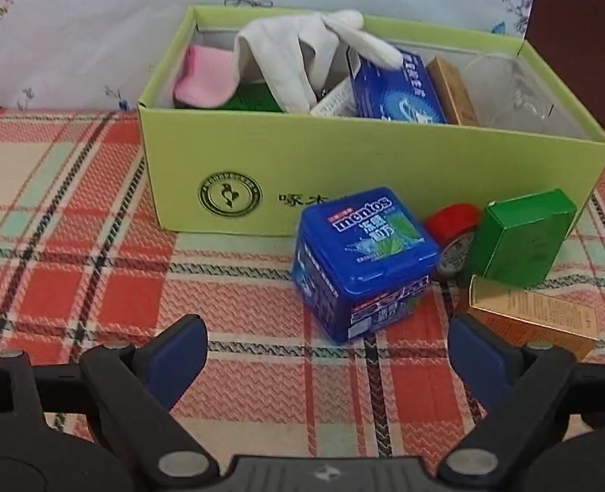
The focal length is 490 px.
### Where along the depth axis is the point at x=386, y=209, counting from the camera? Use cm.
The point at x=386, y=209 sits 24.1 cm from the camera.

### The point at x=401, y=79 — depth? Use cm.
The point at x=401, y=79 lies at roughly 30.9 cm from the camera.

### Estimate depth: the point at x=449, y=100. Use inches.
From the lens, the point at x=449, y=100 is about 12.2 in away.

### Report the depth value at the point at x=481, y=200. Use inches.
Looking through the camera, the point at x=481, y=200 is about 10.8 in away.

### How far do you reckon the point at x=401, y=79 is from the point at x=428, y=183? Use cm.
As the crow flies, the point at x=401, y=79 to the point at x=428, y=183 is 8.8 cm.

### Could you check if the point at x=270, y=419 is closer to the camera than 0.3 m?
Yes

